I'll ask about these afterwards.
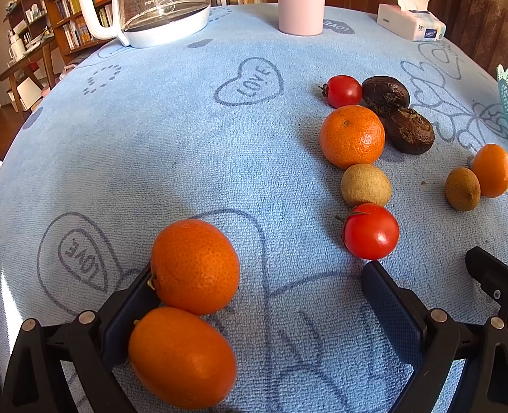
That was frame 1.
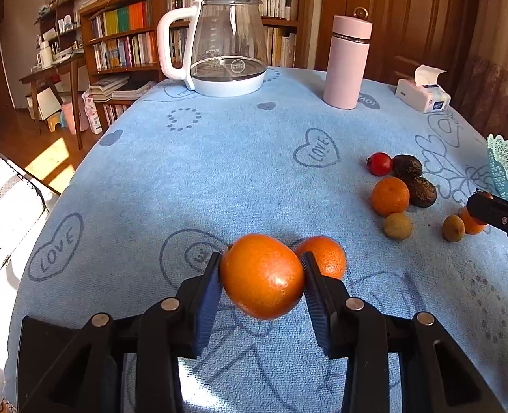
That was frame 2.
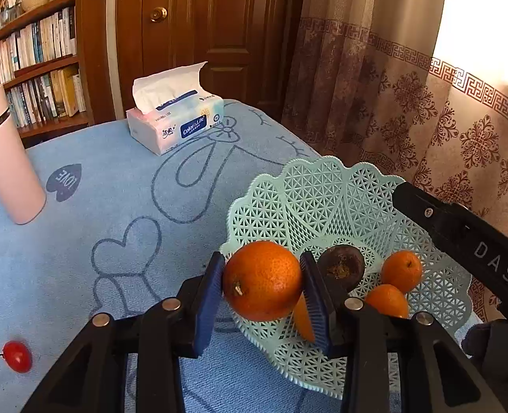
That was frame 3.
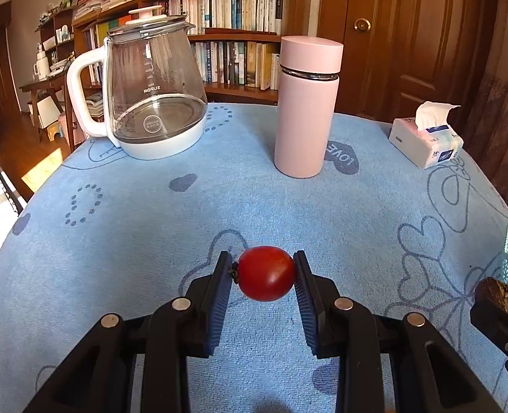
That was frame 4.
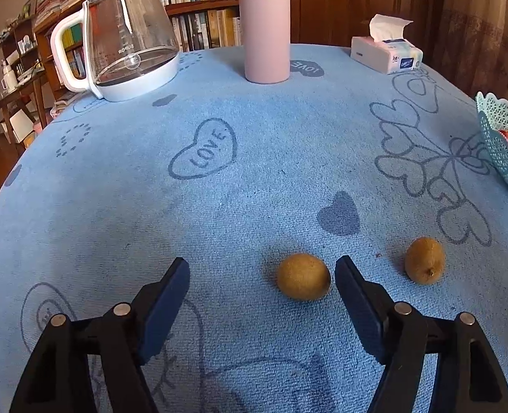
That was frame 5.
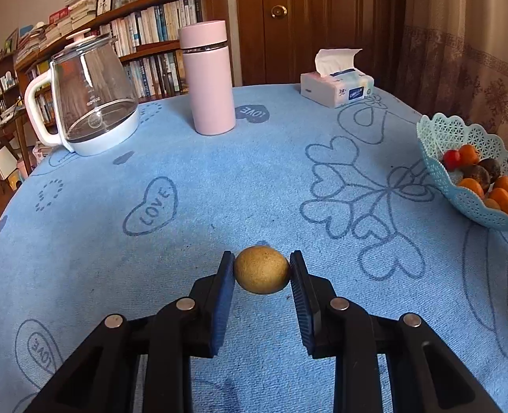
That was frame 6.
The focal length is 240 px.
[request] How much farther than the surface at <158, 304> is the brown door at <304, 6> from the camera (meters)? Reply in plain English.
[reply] Approximately 0.675 metres.
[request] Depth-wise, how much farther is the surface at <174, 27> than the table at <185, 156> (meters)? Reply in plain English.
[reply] Roughly 0.549 metres.
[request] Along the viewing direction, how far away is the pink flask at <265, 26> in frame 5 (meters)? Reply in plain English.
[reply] That's 0.236 metres.
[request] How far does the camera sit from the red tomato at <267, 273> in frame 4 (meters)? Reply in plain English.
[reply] 0.111 metres, roughly.
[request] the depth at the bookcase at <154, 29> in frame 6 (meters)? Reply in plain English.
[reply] About 0.857 metres from the camera.
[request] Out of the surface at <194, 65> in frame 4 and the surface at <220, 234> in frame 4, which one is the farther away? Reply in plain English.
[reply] My answer is the surface at <194, 65> in frame 4.
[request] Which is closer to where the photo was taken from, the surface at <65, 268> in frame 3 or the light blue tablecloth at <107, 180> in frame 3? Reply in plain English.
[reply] It's the surface at <65, 268> in frame 3.
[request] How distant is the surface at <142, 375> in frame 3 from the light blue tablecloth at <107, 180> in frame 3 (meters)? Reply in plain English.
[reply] The distance is about 0.281 metres.
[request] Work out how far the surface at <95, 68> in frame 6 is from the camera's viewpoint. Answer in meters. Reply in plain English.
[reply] 0.279 metres from the camera.
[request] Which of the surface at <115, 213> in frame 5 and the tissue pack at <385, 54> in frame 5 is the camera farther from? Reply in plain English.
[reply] The tissue pack at <385, 54> in frame 5, it's more distant.
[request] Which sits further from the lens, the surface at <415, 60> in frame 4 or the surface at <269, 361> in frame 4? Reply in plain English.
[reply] My answer is the surface at <415, 60> in frame 4.
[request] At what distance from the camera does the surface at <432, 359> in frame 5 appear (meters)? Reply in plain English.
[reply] I'd estimate 0.088 metres.
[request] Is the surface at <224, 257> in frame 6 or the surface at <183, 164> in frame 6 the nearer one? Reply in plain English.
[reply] That's the surface at <224, 257> in frame 6.
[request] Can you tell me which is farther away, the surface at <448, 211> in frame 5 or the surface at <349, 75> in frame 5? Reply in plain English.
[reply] That's the surface at <349, 75> in frame 5.
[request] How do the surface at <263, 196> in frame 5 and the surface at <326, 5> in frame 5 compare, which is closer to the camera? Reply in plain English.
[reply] The closer one is the surface at <263, 196> in frame 5.
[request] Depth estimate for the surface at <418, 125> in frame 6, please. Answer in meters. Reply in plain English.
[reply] About 0.231 metres.
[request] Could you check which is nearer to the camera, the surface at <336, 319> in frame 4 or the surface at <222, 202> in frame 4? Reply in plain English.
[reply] The surface at <336, 319> in frame 4 is nearer the lens.
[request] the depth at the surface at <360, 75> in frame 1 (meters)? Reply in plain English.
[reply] About 0.203 metres.
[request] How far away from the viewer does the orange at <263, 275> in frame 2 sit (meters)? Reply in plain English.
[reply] Its depth is about 0.098 metres.
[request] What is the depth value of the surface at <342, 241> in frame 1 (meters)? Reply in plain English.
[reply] Its depth is about 0.117 metres.
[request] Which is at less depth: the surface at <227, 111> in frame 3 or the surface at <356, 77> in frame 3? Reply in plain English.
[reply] The nearer one is the surface at <227, 111> in frame 3.
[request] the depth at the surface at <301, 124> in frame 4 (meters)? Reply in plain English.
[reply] I'd estimate 0.247 metres.
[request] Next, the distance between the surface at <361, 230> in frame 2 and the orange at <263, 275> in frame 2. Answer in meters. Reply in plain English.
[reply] Best guess: 0.146 metres.
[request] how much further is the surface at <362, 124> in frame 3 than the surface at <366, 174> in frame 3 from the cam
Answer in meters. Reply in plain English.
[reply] I'd say 0.536 metres.
